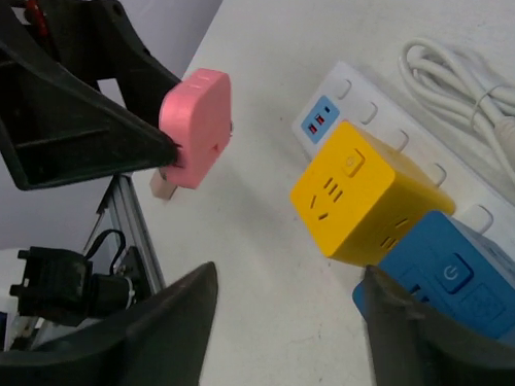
Question: In a mirrored copy of this image, which would be further right, the pink plug or the yellow cube adapter?
Answer: The pink plug.

Question: If the robot must leave behind whichever item appears nearer the bottom of the photo, which of the pink plug or the yellow cube adapter does it take?
Answer: The pink plug.

Question: If you cut the photo vertically between the pink plug and the yellow cube adapter, would the yellow cube adapter be on the right-hand piece?
Answer: Yes.

Question: If the picture loses rows of pixels from its top, does the yellow cube adapter outlast the pink plug?
Answer: Yes.

